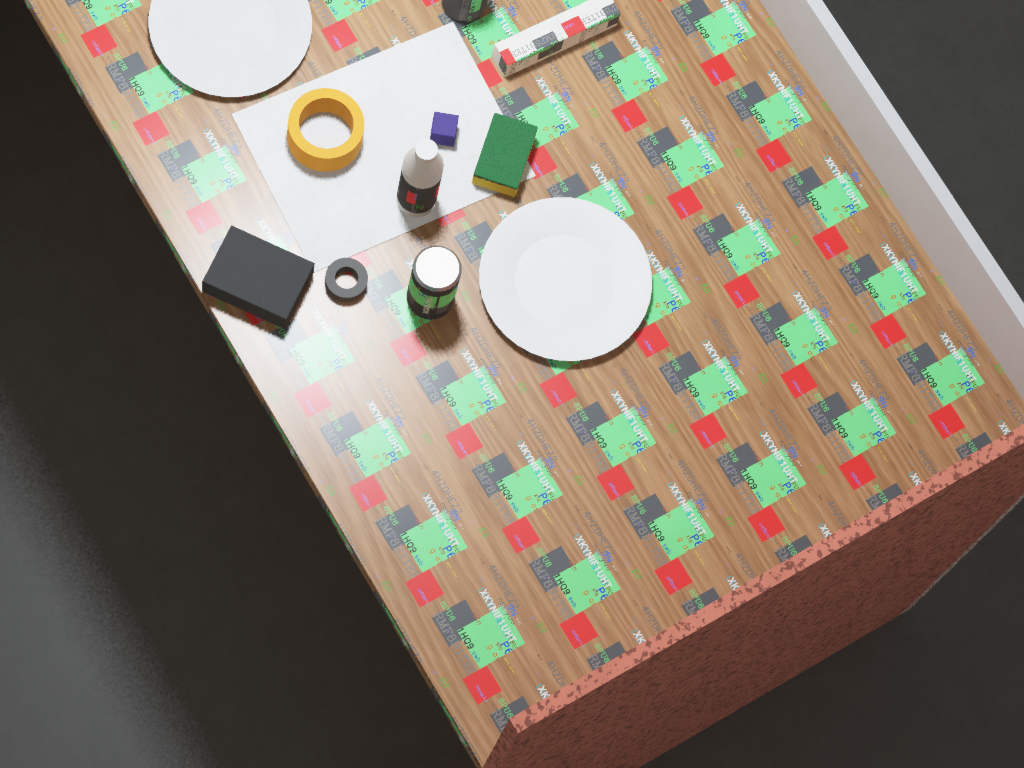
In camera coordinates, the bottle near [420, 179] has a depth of 3.85 m.
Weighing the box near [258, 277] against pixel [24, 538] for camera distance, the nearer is the box near [258, 277].
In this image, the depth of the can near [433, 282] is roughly 3.82 m.
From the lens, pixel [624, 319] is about 3.95 m away.
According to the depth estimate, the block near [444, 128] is 3.98 m from the camera.
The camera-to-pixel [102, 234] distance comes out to 4.90 m.
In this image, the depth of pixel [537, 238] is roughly 3.98 m.
